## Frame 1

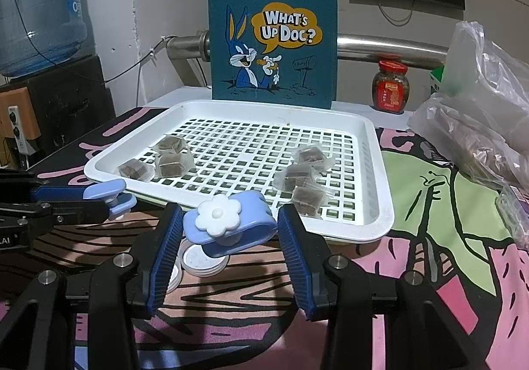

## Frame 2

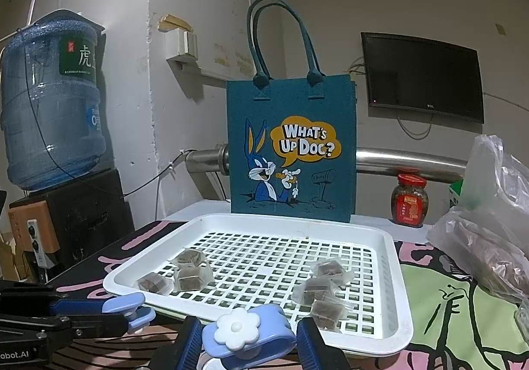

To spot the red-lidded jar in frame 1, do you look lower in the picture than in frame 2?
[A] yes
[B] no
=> B
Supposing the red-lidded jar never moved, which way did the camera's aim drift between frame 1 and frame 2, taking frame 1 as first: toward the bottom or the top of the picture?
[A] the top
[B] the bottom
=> A
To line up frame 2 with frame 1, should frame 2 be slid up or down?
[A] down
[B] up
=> B
